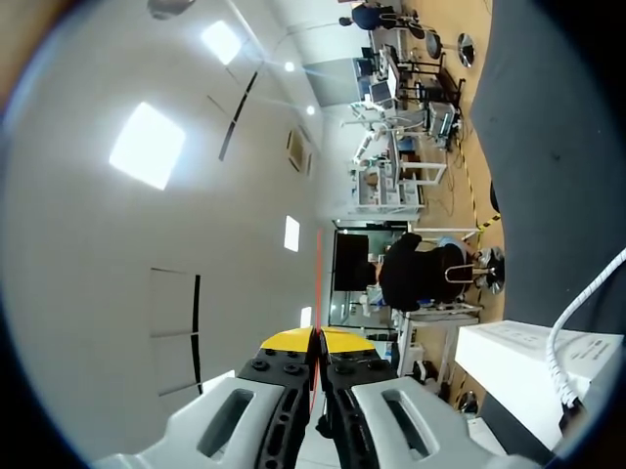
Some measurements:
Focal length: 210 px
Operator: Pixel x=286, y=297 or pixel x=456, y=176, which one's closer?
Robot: pixel x=456, y=176
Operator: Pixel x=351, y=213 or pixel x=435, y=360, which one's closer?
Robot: pixel x=435, y=360
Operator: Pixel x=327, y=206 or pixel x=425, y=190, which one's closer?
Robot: pixel x=425, y=190
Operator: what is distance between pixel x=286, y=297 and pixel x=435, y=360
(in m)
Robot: 2.83 m
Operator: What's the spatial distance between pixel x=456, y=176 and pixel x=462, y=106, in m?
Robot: 0.89 m
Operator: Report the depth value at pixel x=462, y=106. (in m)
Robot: 1.44 m
